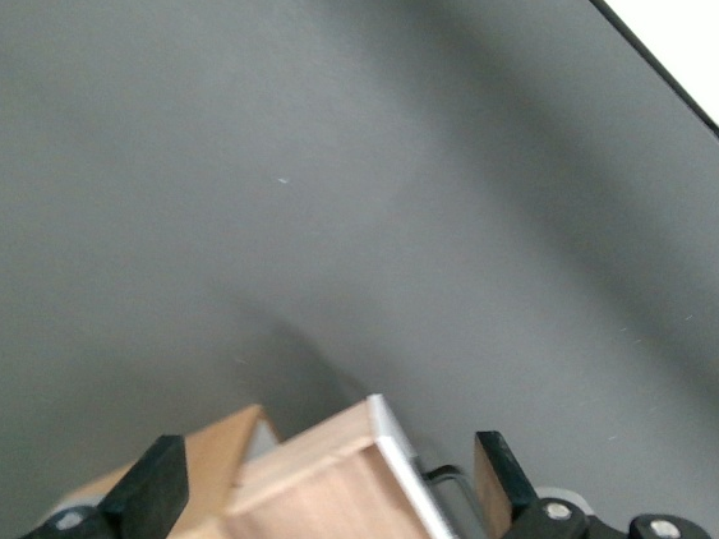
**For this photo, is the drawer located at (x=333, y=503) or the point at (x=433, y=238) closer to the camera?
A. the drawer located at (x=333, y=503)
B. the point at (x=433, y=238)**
A

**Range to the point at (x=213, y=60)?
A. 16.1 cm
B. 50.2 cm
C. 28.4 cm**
B

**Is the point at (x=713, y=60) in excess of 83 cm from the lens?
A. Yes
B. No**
B

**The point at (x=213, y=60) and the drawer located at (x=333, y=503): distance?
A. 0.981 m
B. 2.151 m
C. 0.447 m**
C

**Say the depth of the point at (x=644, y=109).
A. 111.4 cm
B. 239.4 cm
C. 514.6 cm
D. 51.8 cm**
D

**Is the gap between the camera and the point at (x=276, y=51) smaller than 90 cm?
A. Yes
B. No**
A

